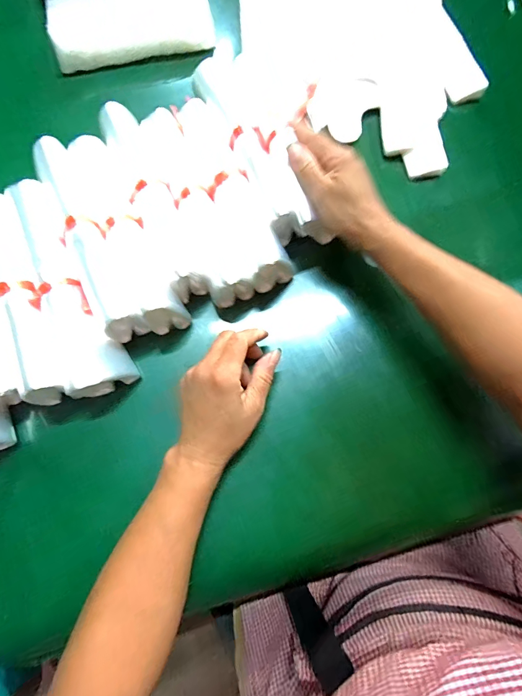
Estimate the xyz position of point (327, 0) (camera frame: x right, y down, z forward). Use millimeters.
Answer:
(83, -435, 440)

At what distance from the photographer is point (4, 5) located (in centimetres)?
42.4

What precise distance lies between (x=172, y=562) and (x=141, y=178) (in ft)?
1.140

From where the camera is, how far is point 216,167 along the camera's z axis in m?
0.350

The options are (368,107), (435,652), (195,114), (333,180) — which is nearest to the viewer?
(435,652)

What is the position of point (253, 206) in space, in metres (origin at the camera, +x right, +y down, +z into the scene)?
(-0.008, -0.138, 0.341)

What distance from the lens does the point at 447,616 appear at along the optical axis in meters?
0.322

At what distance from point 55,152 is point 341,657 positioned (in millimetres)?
553

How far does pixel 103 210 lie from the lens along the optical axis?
1.098 feet

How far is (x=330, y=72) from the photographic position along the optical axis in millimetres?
412

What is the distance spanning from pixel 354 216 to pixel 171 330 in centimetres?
20.8

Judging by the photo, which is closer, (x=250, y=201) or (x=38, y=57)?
(x=250, y=201)

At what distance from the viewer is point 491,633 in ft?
0.998

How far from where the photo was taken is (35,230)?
0.322 m

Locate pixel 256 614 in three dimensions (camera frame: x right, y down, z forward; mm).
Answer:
(-5, 315, 414)

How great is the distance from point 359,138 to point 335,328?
0.241 metres

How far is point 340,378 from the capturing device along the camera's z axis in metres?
0.351

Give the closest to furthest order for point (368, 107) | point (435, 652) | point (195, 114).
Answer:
point (435, 652) < point (195, 114) < point (368, 107)

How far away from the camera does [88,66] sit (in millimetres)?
428

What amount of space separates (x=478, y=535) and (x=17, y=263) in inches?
23.21

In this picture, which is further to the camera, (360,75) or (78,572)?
(360,75)

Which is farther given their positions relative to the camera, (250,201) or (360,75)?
(360,75)

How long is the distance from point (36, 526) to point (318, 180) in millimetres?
393
